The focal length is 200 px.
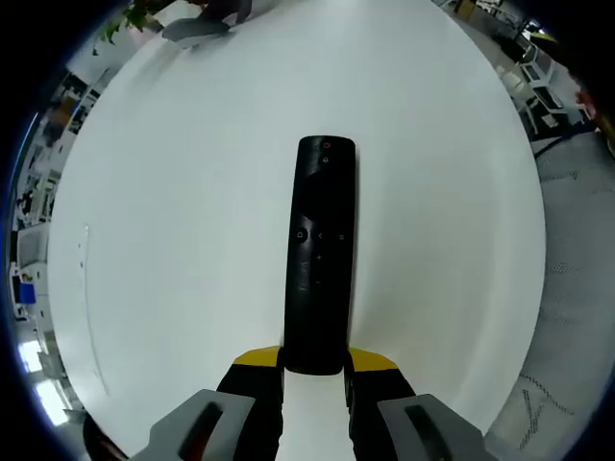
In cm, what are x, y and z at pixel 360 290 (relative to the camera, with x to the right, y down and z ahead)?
(2.7, 2.7, 12.1)

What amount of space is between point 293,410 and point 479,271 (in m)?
0.176

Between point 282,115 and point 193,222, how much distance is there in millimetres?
107

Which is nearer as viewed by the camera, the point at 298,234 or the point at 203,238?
the point at 298,234

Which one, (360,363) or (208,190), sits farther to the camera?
(208,190)

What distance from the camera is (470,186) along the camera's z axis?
0.397 ft

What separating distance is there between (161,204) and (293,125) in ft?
0.422

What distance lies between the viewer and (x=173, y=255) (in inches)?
5.13

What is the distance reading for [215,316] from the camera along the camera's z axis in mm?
125

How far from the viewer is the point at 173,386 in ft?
0.402

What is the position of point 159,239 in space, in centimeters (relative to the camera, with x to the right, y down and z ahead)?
(-13.3, -0.6, 13.2)

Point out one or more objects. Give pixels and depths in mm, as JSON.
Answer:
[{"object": "long black remote control", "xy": [321, 254], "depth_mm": 106}, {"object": "white round table", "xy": [192, 192], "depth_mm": 133}]

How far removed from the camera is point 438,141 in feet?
0.410

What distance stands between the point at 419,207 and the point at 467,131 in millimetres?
105

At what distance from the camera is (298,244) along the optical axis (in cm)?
10.8

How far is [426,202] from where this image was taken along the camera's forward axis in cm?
12.2

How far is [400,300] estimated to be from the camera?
0.390 feet

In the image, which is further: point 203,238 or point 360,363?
point 203,238
